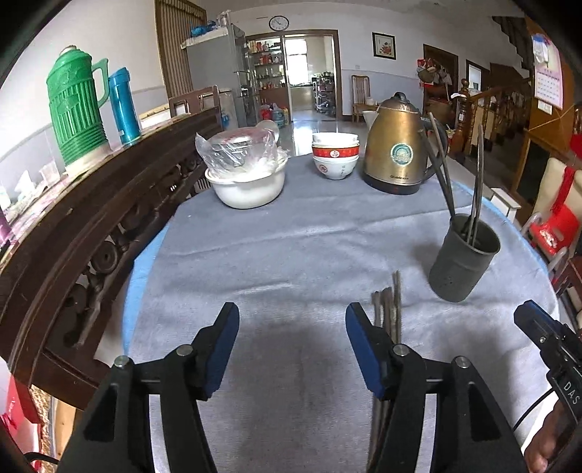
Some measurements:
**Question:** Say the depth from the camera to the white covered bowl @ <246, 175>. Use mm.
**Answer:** 396 mm

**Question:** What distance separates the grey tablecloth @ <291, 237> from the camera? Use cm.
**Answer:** 38.4 cm

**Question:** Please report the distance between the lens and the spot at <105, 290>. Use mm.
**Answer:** 292 mm

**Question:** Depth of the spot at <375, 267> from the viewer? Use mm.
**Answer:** 316 mm

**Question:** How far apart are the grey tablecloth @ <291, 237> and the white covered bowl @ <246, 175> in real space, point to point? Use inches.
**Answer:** 5.7 in

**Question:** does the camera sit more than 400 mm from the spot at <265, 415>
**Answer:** no

